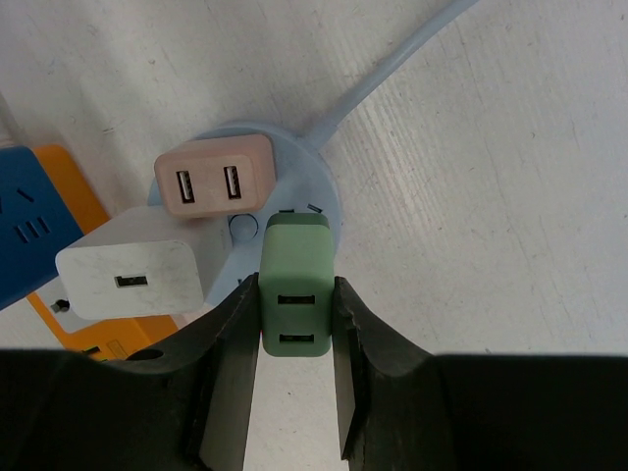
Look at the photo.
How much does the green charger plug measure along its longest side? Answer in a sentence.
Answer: The longest measurement of the green charger plug is around 6 cm.
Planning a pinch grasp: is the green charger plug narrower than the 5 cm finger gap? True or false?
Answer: True.
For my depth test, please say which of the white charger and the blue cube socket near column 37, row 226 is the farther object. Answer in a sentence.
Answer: Comparing how far the white charger and the blue cube socket near column 37, row 226 are from the camera, the farther is the blue cube socket.
